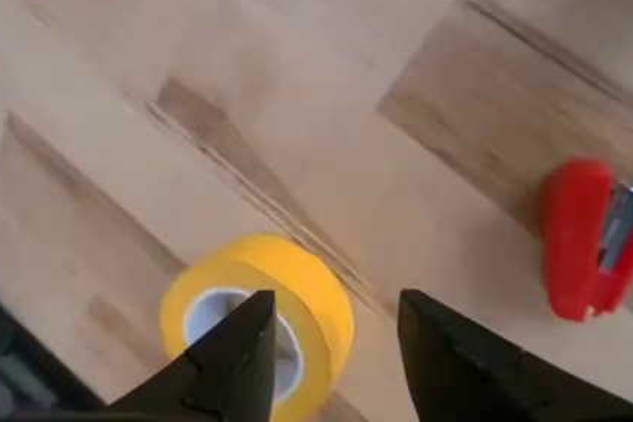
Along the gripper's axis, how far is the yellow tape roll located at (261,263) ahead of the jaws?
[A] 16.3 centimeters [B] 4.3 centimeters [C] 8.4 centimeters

B

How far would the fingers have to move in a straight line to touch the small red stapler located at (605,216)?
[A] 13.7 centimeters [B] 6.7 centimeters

B

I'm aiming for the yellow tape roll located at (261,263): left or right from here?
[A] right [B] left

B

